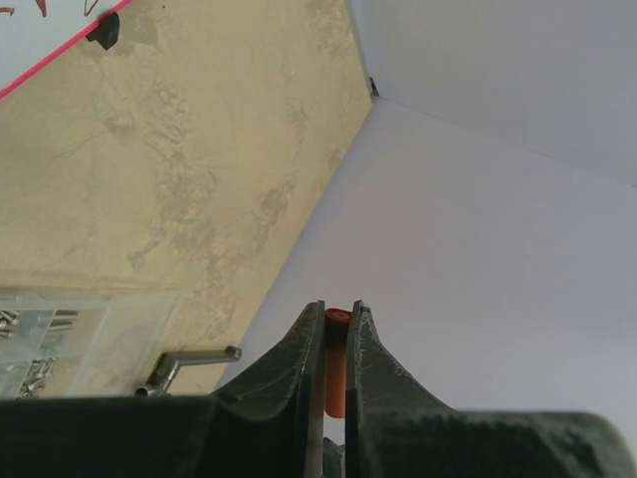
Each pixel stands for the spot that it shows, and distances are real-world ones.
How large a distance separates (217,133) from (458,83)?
43.8 cm

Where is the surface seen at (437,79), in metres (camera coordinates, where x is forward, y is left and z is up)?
(0.741, -0.212, 0.283)

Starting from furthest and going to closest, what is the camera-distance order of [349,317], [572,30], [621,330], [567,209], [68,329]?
[567,209]
[621,330]
[572,30]
[68,329]
[349,317]

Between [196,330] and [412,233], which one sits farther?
[412,233]

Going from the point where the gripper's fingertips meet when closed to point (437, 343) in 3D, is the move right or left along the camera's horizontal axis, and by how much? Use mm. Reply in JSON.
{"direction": "right", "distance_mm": 203}

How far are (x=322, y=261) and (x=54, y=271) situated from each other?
488mm

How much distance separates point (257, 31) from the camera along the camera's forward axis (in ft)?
1.650

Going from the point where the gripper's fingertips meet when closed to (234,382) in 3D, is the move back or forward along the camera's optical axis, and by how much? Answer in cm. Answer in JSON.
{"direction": "back", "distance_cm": 6.4}

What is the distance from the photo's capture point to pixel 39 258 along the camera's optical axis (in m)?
0.396

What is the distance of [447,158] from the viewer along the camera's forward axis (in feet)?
2.723

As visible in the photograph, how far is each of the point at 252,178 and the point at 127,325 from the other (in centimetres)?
24.7

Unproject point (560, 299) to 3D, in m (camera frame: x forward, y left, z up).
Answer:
(0.701, -0.421, -0.105)

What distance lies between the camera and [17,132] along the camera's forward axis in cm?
33.8

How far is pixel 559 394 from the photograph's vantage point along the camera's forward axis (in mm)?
660

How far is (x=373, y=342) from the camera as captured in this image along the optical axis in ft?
0.349

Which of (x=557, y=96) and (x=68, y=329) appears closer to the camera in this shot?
(x=68, y=329)

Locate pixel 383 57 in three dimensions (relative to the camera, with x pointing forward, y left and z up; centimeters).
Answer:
(76.7, -11.9, 32.9)

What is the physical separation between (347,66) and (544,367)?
60.7 cm

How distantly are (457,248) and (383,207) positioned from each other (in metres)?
0.163

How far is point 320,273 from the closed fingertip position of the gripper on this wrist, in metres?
0.680

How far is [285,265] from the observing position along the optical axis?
84.8cm

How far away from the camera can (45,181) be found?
1.217 feet

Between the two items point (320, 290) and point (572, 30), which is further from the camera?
point (320, 290)

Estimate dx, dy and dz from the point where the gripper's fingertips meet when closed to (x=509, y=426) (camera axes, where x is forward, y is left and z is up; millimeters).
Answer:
(-116, -7, 11)

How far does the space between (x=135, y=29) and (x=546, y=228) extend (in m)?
0.695

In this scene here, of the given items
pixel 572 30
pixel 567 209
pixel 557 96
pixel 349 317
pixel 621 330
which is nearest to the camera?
pixel 349 317

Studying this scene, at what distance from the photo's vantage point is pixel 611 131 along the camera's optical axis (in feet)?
2.057
